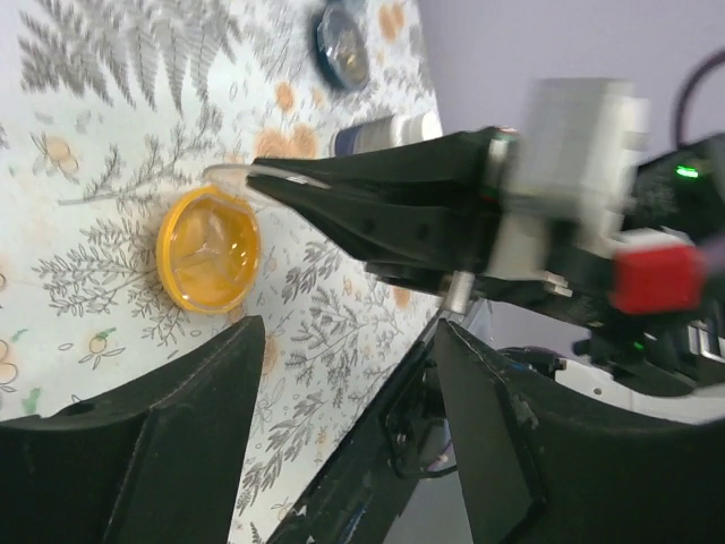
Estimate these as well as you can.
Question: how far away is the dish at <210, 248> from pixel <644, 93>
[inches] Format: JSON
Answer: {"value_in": 22.2}

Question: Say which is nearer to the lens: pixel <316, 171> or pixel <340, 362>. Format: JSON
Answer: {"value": "pixel <316, 171>"}

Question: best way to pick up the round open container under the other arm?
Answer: pinch it gently by the rim

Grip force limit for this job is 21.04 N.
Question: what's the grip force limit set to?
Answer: 21.04 N

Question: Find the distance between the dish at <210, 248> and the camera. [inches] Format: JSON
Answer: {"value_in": 10.5}

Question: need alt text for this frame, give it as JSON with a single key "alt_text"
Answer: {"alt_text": "Wrist camera view of a black robot gripper reaching over a yellow bowl on a leaf-patterned tablecloth"}

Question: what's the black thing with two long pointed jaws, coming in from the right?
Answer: another robot arm's gripper

